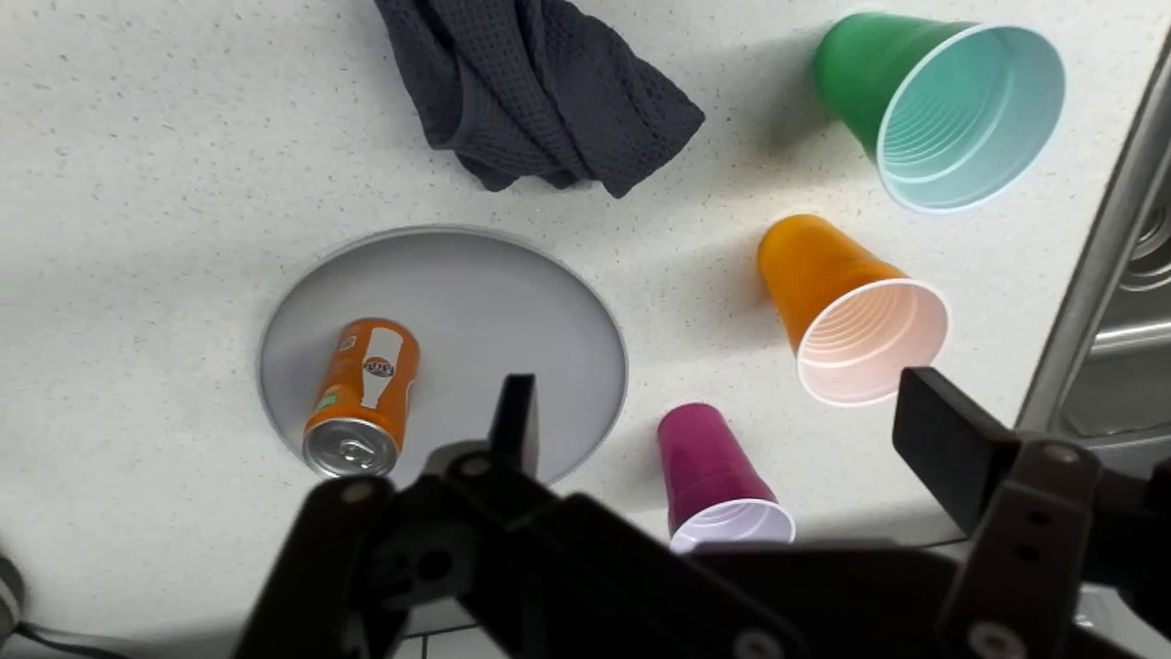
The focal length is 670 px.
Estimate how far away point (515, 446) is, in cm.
12.4
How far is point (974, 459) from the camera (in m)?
0.128
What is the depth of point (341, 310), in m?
0.457
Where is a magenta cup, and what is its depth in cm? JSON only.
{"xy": [721, 502], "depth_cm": 45.3}
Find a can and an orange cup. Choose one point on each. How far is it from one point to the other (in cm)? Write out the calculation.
Can: at (355, 426), depth ≈ 38.5 cm
Orange cup: at (864, 317), depth ≈ 42.9 cm
Difference across the image ≈ 31.8 cm
Depth difference = 42.9 - 38.5 = 4.4 cm
Total distance = √(difference across the image² + depth difference²) = √(31.8² + 4.4²) = 32.1 cm
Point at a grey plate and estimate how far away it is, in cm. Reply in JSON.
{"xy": [501, 314], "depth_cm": 47.7}
